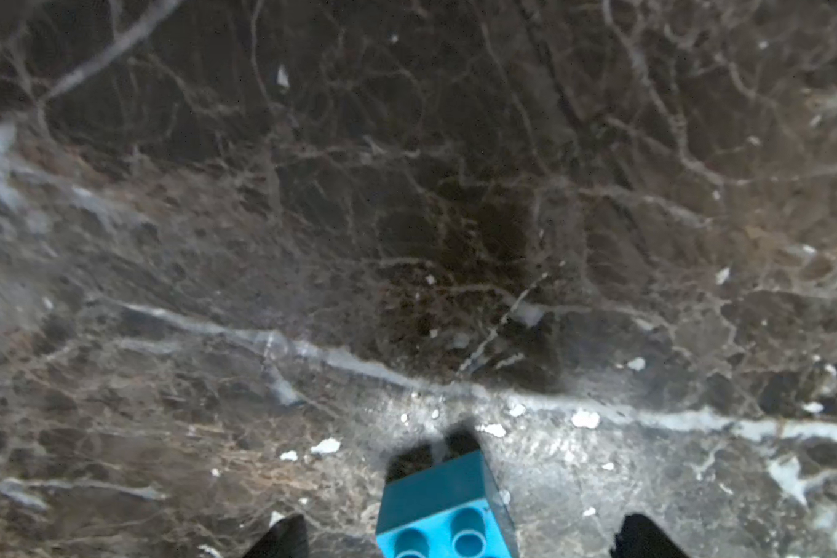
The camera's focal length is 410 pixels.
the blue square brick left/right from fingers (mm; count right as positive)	-3
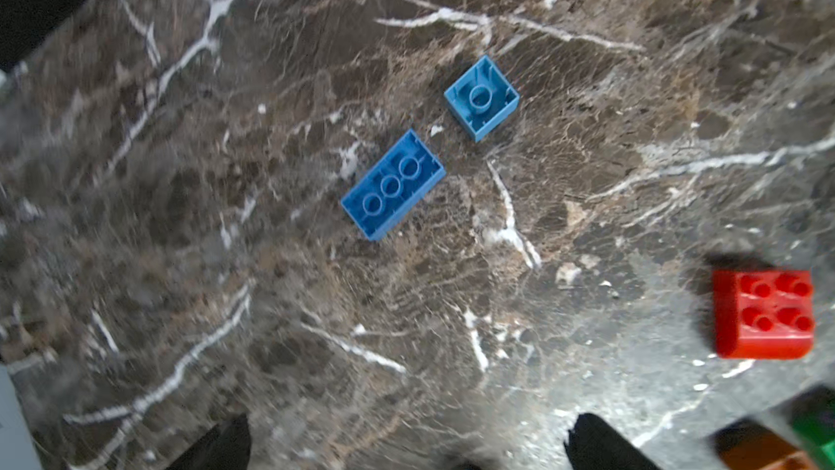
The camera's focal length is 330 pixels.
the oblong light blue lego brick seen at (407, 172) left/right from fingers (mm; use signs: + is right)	2
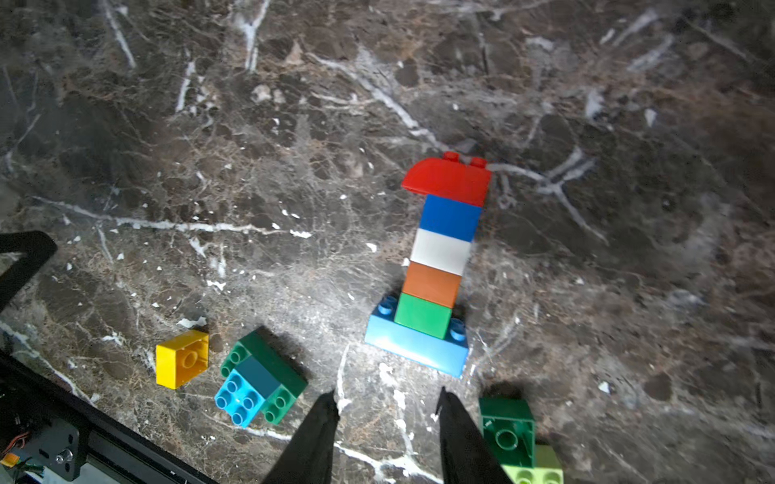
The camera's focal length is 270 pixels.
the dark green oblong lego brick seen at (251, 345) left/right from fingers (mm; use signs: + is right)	-109
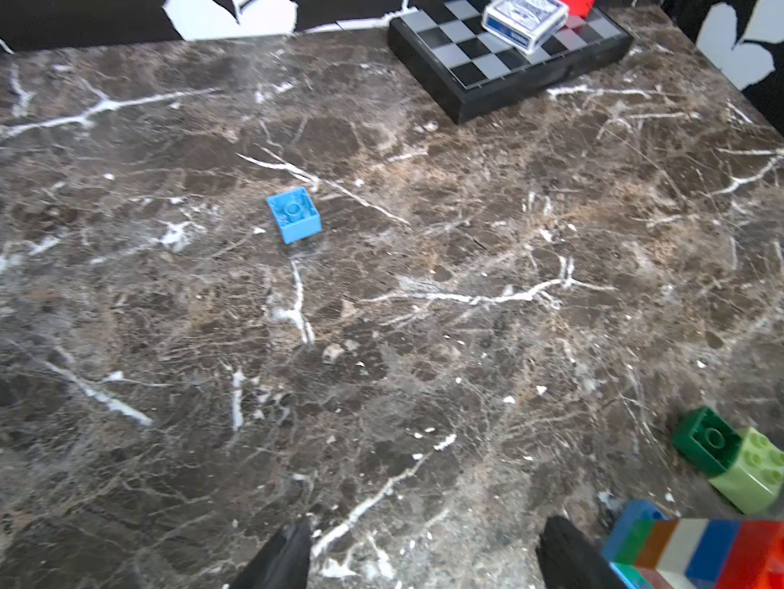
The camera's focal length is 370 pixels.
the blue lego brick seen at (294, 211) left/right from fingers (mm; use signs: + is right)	-104
